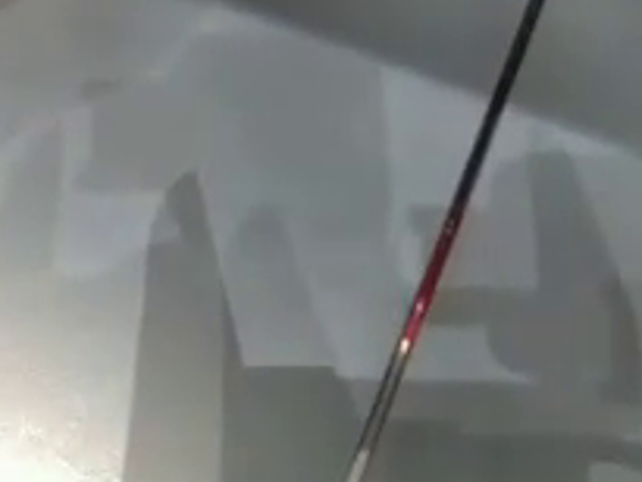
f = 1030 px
Query: How much distance separates the camera from the spot at (540, 383)? Use a full sentence.
Result: The image puts the spot at (540, 383) at a depth of 0.207 metres.
Query: How far would I have to move to get from the spot at (559, 377) to the spot at (562, 317) in a straight line? Use a full sentence.
Result: The distance of the spot at (559, 377) from the spot at (562, 317) is about 0.012 metres.
Query: Could you tell me how far apart the spot at (89, 129) and the spot at (540, 383) really are? Use a full sentence.
Result: The spot at (89, 129) and the spot at (540, 383) are 0.111 metres apart.
Query: What's the depth to the spot at (136, 420)? Use a full sentence.
Result: The distance between the camera and the spot at (136, 420) comes out to 0.210 metres.
Query: I need the actual distance from the spot at (496, 264) to the spot at (136, 420), not the on-screen one. Use a full sentence.
Result: The spot at (496, 264) and the spot at (136, 420) are 0.081 metres apart.
